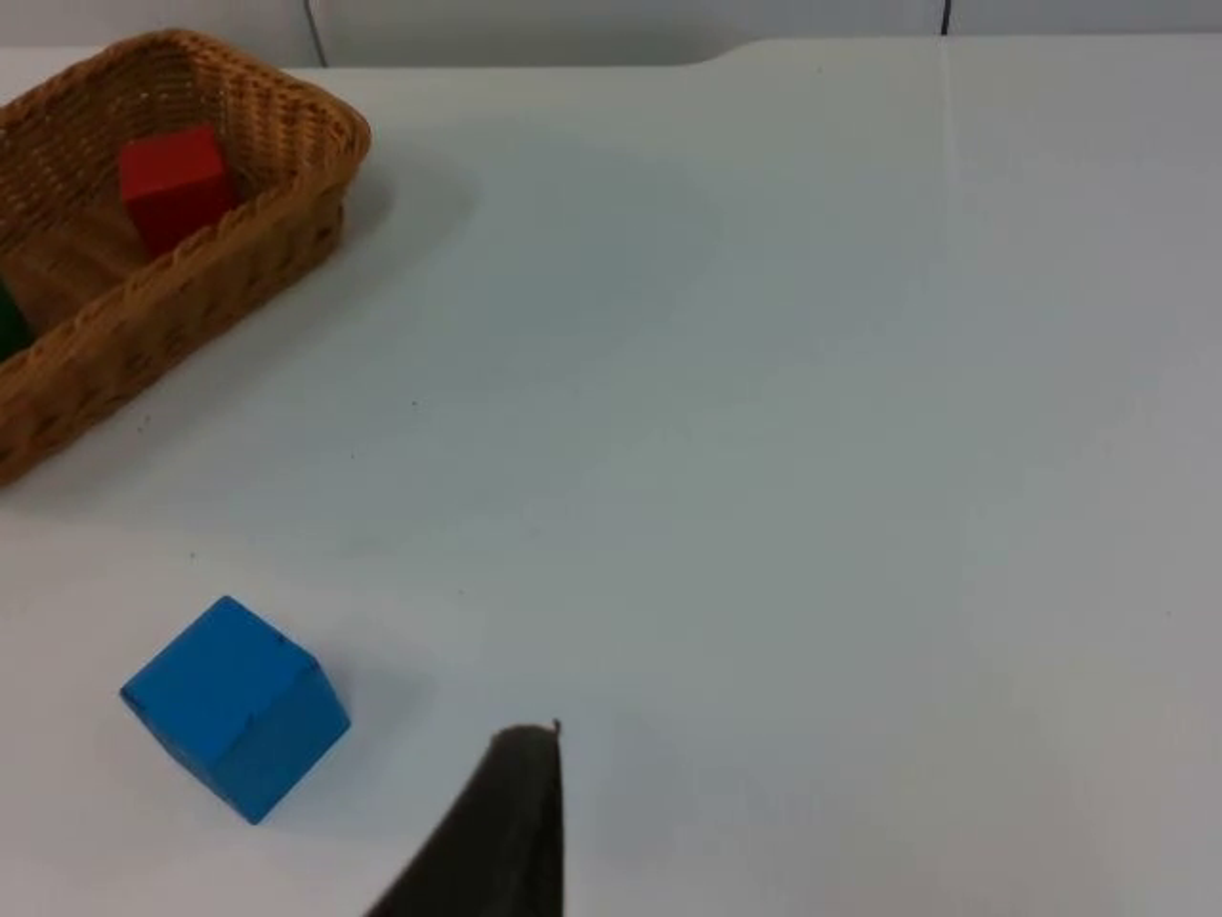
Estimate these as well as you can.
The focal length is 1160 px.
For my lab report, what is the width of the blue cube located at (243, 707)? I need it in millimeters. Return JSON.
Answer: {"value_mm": 66}
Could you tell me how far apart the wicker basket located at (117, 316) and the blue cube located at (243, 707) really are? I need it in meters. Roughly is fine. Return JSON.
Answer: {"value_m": 0.21}
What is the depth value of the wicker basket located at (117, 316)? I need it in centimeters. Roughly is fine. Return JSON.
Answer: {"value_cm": 51}
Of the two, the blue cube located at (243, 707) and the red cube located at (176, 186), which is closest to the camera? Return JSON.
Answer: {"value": "blue cube"}
